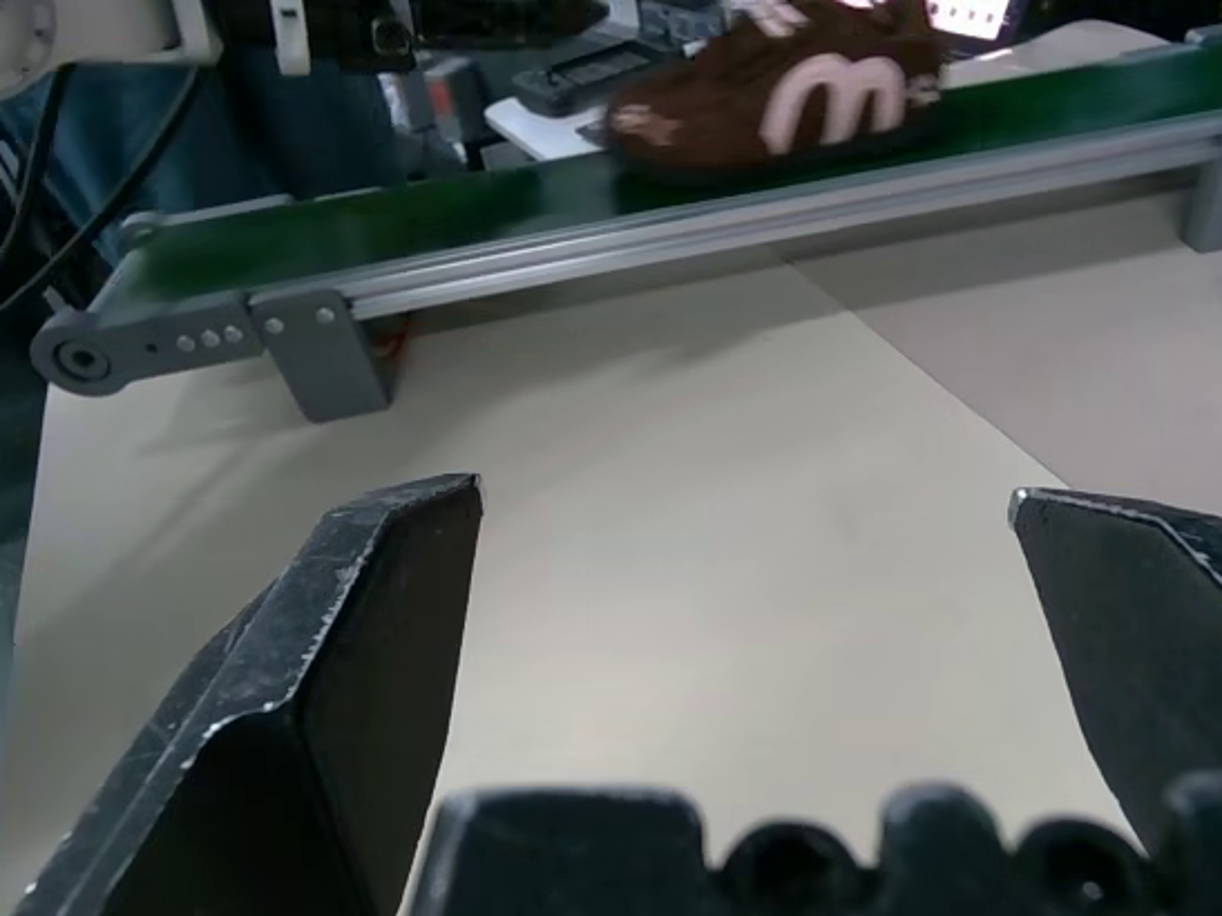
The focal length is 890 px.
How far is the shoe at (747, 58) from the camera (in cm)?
38.6
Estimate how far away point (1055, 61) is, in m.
0.651
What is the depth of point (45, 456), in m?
0.434
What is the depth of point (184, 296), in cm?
35.8
